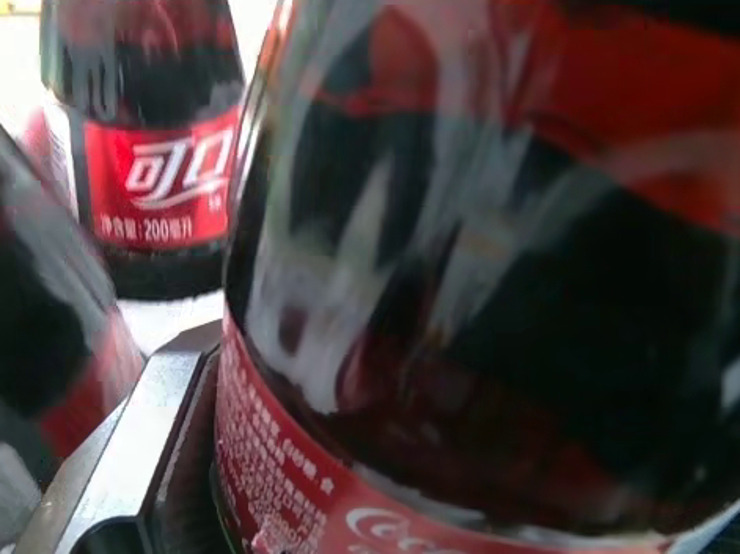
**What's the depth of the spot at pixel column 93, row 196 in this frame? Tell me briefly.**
Around 15.3 centimetres.

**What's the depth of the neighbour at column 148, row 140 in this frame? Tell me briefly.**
Around 14.6 centimetres.

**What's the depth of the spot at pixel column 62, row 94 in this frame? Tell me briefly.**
Around 14.3 centimetres.

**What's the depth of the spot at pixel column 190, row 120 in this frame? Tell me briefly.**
Around 14.9 centimetres.

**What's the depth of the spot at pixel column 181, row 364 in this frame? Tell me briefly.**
Around 7.7 centimetres.

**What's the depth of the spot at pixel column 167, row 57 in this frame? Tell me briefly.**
Around 14.1 centimetres.

